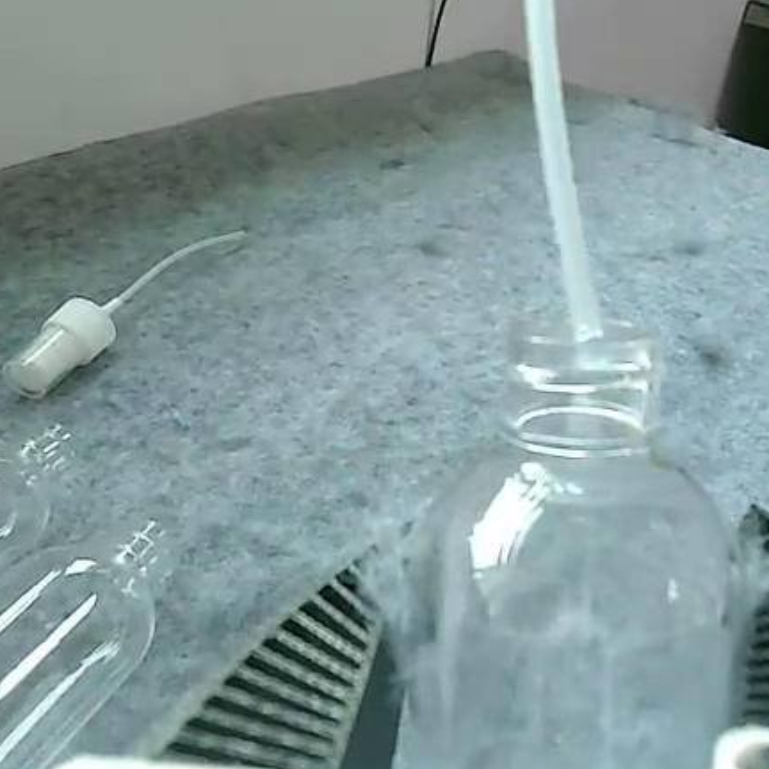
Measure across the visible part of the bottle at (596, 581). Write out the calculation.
True span: about 4.6 cm
Edges: (407, 586), (737, 579)
Span in the image = sqrt((737 - 407)^2 + (586 - 579)^2) = 330 px
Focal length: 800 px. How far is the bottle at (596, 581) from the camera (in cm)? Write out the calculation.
Depth = focal length * true span / span in the image = 800 * 4.6 / 330 = 11.2 cm
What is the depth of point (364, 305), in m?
0.378
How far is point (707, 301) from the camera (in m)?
0.415
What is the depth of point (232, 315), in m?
0.359
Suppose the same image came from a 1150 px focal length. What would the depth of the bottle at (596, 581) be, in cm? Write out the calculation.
Depth = focal length * true span / span in the image = 1150 * 4.6 / 330 = 16.0 cm
